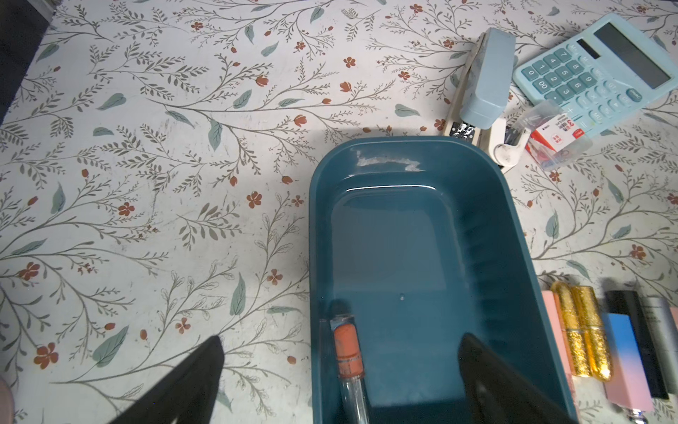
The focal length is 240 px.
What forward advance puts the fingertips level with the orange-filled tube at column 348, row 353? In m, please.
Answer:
Close to 0.06m.
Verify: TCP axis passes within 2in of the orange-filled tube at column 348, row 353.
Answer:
no
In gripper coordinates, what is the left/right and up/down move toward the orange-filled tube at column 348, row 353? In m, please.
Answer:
Go 0.01m right and 0.09m down.
